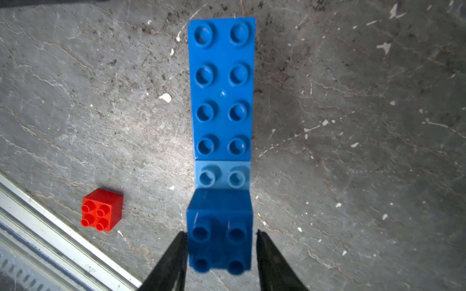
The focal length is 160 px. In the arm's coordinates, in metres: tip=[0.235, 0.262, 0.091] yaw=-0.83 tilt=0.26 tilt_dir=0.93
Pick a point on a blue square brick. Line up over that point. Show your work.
Blue square brick: at (219, 241)
Spot straight below the gripper: (225, 238)
Gap right in the picture ≈ -0.003 m
Gap up in the picture ≈ 0.008 m
Picture right, in the arm's axes = (cos(yaw), sin(yaw)) = (cos(-0.83), sin(-0.83)) = (0.675, -0.738)
Picture up, in the arm's axes = (-sin(yaw), cos(yaw)) = (0.738, 0.675)
Move = gap right * picture right + gap up * picture up = -0.003 * (0.675, -0.738) + 0.008 * (0.738, 0.675) = (0.004, 0.008) m
Target = tip + move = (0.235, 0.262) + (0.004, 0.008) = (0.239, 0.270) m
Distance to move = sqrt(0.004^2 + 0.008^2) = 0.009 m
Lined up before moving (within 0.02 m)? 0.009 < 0.02, so yes
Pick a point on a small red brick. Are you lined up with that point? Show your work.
Small red brick: at (102, 210)
Spot straight below the gripper: (225, 238)
Gap right in the picture ≈ -0.128 m
Gap up in the picture ≈ -0.026 m, after correcting for the viewing angle (in raw pixels, the point is above the landing spot)
Picture right, in the arm's axes = (cos(yaw), sin(yaw)) = (cos(-0.83), sin(-0.83)) = (0.675, -0.738)
Picture up, in the arm's axes = (-sin(yaw), cos(yaw)) = (0.738, 0.675)
Move = gap right * picture right + gap up * picture up = -0.128 * (0.675, -0.738) + (-0.026) * (0.738, 0.675) = (-0.106, 0.077) m
Target = tip + move = (0.235, 0.262) + (-0.106, 0.077) = (0.129, 0.339) m
Distance to move = sqrt((-0.106)^2 + 0.077^2) = 0.131 m
Lined up (within 0.02 m)? 0.131 >= 0.02, so no
